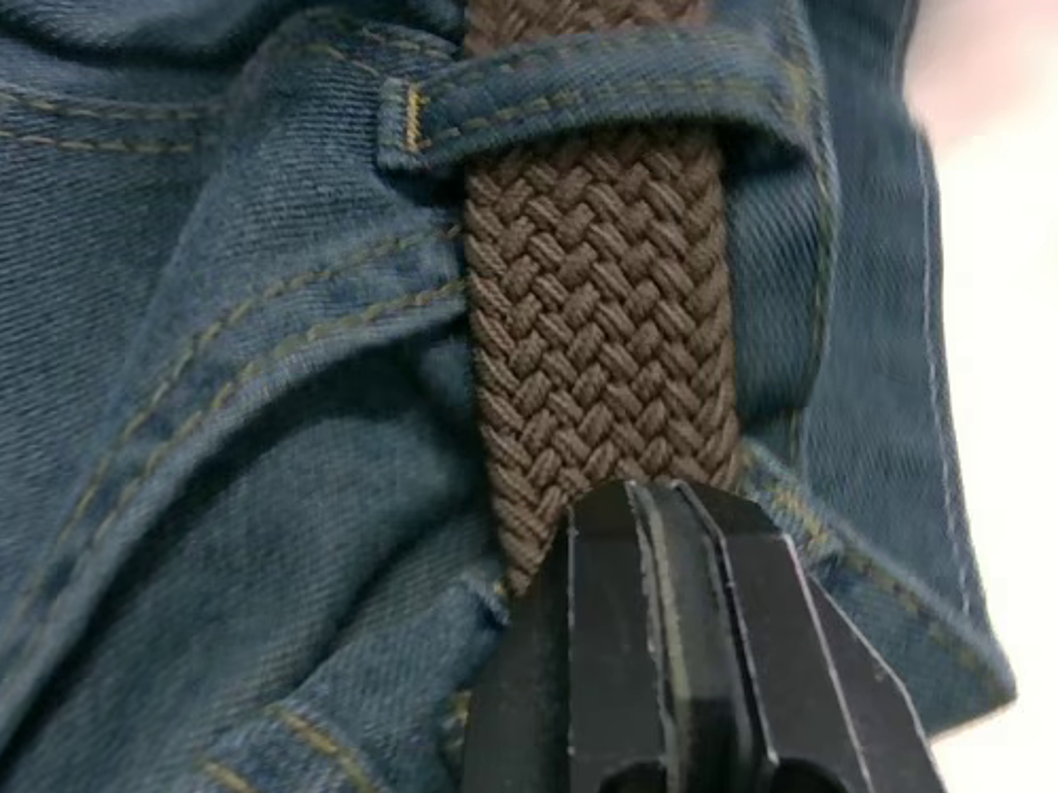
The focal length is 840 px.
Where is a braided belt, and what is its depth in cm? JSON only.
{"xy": [603, 319], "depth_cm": 9.0}
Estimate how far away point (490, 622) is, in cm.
8.9
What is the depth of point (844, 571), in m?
0.10
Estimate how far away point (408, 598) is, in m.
0.09
